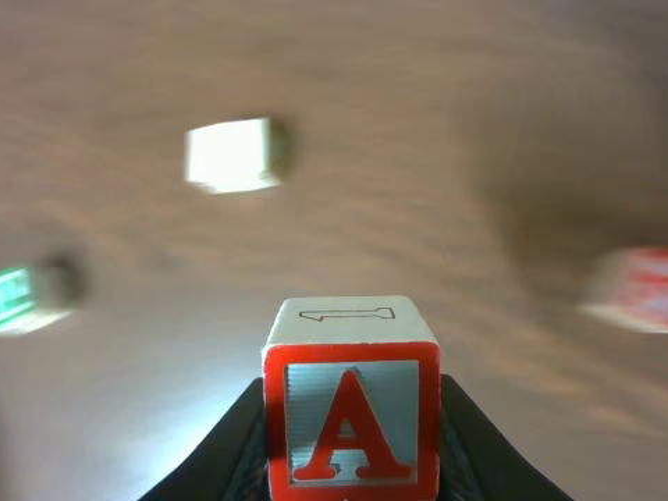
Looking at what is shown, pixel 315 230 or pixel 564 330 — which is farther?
pixel 315 230

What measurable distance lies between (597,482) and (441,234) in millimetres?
139

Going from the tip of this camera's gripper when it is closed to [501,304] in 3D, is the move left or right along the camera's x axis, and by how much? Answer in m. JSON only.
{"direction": "right", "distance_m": 0.083}

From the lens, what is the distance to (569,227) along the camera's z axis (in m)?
0.228

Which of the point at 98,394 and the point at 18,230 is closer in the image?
the point at 98,394

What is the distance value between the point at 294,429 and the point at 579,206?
21.1 centimetres

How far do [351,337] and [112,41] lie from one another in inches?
12.35

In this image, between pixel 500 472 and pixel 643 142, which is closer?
pixel 500 472

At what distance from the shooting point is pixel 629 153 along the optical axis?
0.228m

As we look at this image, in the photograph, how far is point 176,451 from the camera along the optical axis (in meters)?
0.251

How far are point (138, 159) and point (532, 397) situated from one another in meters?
0.263

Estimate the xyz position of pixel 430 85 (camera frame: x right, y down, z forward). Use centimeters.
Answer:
(5.5, -9.4, 25.5)

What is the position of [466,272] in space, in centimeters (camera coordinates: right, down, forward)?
(7.0, 1.1, 23.5)

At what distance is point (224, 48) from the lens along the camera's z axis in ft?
0.935

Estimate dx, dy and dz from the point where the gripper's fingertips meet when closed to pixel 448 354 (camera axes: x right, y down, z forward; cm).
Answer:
(5.6, 1.9, 13.5)

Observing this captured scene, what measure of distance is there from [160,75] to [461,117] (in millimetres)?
191

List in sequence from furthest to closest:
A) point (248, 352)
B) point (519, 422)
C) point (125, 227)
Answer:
point (125, 227) > point (248, 352) > point (519, 422)

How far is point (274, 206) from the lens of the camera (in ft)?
0.858

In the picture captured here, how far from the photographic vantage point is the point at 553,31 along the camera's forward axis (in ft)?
0.807

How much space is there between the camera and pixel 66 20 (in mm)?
313

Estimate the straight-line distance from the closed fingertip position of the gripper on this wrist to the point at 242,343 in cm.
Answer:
16.7

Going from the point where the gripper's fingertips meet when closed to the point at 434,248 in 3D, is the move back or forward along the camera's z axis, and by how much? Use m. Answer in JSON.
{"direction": "forward", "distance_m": 0.145}

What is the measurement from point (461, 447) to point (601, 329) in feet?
0.622

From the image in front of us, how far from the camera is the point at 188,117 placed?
0.926 ft

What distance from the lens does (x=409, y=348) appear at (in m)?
0.073

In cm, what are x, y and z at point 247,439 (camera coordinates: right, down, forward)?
(-1.4, 3.0, 7.2)

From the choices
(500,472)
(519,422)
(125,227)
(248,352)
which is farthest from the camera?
(125,227)
